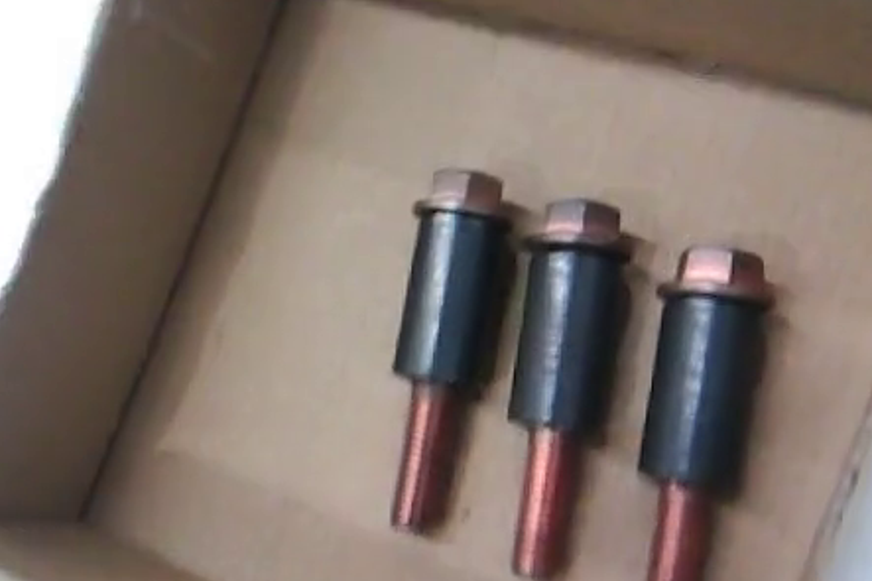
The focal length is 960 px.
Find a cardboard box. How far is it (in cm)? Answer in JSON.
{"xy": [162, 455], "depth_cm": 21.7}
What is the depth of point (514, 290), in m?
0.198
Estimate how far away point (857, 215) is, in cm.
17.8
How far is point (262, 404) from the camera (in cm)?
21.2
